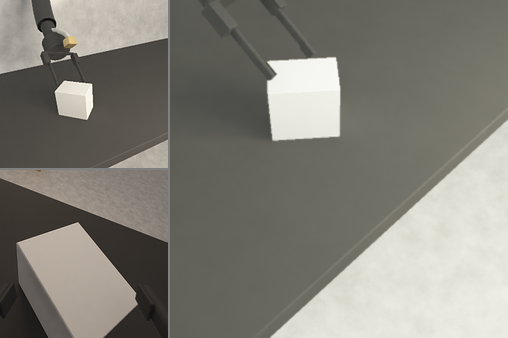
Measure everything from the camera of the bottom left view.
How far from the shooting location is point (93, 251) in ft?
0.432

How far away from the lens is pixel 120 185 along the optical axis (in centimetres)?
202.0

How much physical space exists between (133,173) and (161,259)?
8.236 feet

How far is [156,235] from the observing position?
1.664 metres

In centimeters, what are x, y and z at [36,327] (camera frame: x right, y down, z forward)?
(-5.2, 8.1, 15.9)

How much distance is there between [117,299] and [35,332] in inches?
4.02

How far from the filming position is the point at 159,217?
1.888 meters

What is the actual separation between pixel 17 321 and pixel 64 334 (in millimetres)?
81

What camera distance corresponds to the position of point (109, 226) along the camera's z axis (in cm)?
29.3

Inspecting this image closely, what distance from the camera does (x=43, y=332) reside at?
0.520 feet

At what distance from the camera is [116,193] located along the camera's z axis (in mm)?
1866

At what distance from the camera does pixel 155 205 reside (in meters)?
2.027

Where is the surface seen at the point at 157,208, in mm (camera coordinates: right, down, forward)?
(970, -609, 2011)

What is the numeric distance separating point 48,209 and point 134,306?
0.712ft

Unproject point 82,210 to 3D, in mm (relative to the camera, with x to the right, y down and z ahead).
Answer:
(-3, -87, 293)

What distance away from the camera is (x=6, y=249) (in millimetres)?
195
